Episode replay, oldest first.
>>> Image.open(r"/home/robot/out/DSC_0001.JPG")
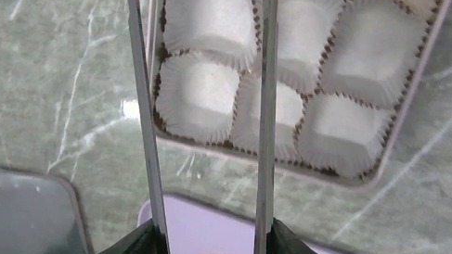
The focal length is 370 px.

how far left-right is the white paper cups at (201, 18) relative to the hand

Left by 0.6 inches.

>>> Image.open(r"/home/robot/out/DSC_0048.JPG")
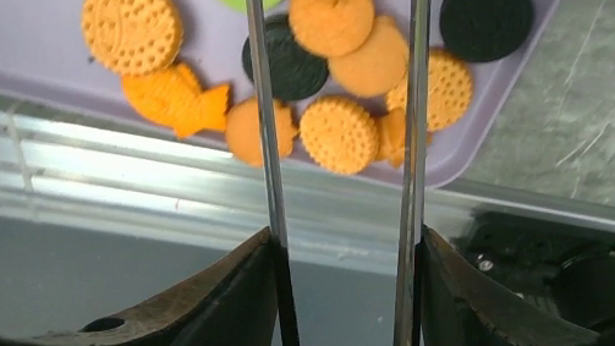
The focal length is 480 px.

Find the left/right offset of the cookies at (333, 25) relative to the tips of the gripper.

Left by 0.4 inches.

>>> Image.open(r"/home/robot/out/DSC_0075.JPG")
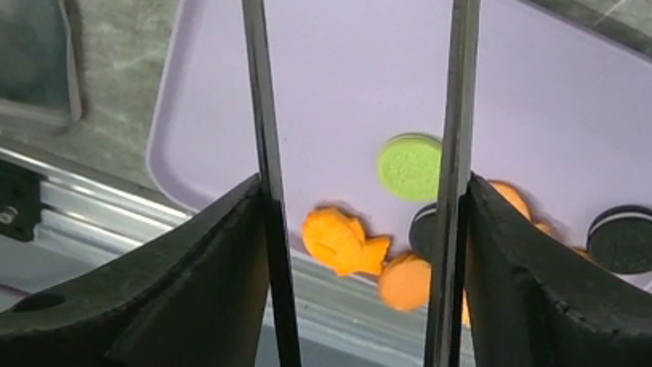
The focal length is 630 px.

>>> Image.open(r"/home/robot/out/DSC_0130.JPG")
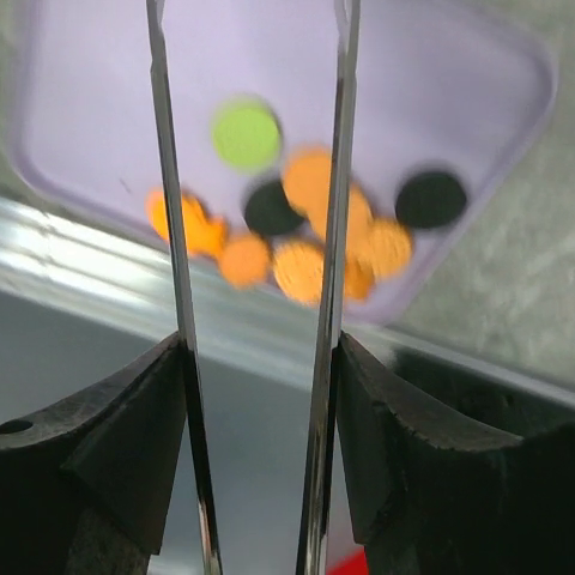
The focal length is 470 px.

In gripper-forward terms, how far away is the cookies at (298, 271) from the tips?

5.7 inches.

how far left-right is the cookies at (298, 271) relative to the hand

Right by 0.8 inches.

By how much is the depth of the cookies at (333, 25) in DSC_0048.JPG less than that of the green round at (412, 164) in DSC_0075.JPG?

4.9 inches.

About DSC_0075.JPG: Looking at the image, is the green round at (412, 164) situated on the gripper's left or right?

Right.

